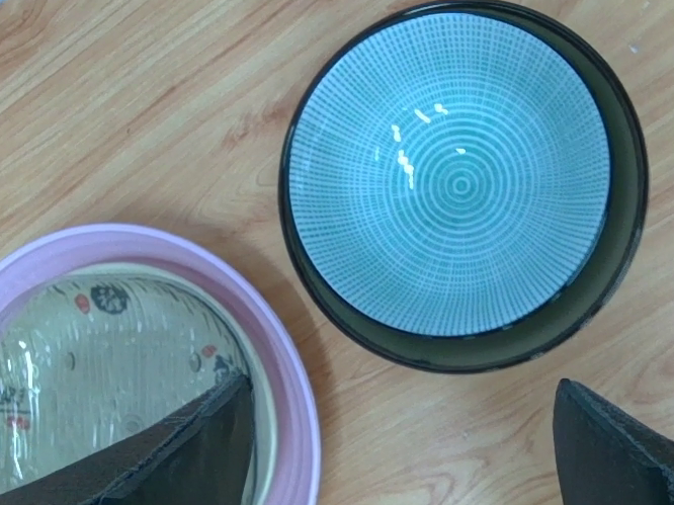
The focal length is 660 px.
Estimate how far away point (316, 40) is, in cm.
30.3
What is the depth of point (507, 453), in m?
0.294
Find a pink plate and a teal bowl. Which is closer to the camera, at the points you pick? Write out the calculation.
Pink plate: pixel (75, 248), depth ≈ 29.8 cm
Teal bowl: pixel (466, 160), depth ≈ 26.8 cm
Depths: 26.8 < 29.8
Answer: teal bowl
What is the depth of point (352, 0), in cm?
29.9
